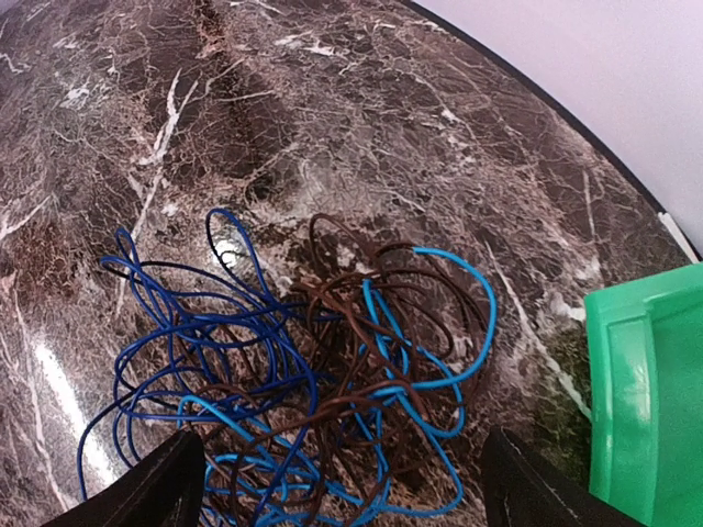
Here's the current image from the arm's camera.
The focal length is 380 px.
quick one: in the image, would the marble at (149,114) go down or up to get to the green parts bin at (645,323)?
Down
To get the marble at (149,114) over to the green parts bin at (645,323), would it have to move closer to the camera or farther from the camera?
Closer
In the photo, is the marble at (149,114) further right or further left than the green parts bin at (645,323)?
Left
